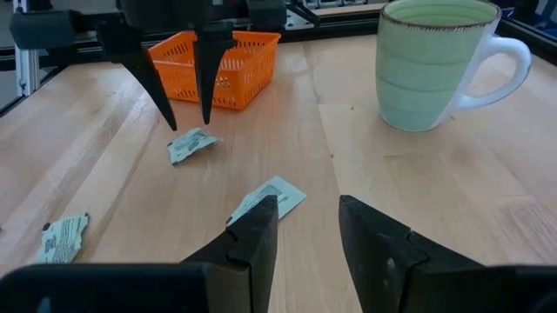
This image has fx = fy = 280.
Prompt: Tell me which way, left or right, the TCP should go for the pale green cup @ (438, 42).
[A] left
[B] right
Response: B

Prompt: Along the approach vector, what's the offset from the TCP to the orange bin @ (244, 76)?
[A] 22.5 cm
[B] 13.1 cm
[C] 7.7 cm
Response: A

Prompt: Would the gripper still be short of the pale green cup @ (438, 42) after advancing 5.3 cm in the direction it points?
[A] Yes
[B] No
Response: A

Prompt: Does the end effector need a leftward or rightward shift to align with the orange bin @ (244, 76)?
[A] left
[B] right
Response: A

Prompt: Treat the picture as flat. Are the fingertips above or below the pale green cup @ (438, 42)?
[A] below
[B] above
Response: A

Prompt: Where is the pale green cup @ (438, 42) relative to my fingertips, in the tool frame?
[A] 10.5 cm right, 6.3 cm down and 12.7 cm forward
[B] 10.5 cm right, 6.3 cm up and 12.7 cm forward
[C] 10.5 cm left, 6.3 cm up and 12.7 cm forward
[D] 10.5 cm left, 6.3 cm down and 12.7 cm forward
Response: B

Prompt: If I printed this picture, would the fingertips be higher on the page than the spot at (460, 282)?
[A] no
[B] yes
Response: B

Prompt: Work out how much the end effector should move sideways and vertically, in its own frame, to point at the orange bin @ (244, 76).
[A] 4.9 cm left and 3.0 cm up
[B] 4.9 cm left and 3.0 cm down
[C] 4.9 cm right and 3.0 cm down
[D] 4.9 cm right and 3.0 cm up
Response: A

